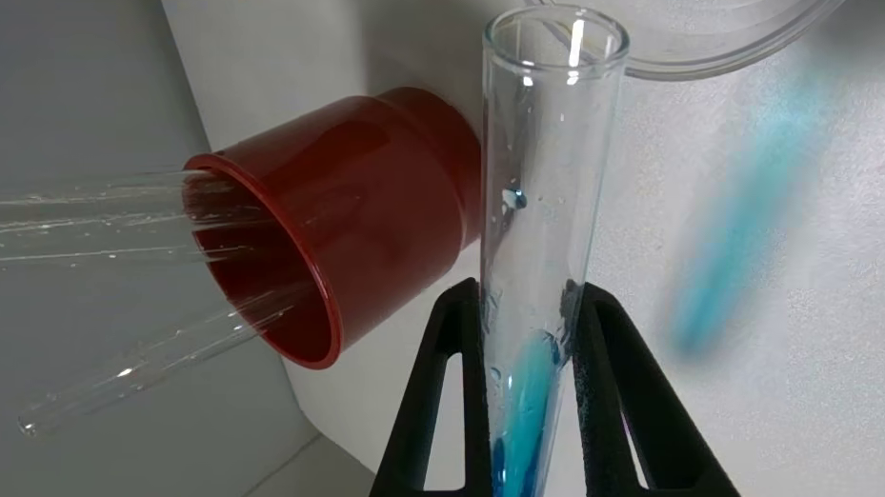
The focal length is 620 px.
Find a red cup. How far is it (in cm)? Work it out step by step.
Location: (361, 175)
Endpoints: (307, 113), (386, 317)
Size in the image = √((386 - 307)² + (317 - 113)²) = 219 px
Real size ≈ 7.5 cm
Distance = focal length × real size / size in the image = 620 × 7.5 / 219 = 21.2 cm
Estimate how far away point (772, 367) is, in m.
0.21
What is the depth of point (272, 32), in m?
0.28
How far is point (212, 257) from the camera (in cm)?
23.3
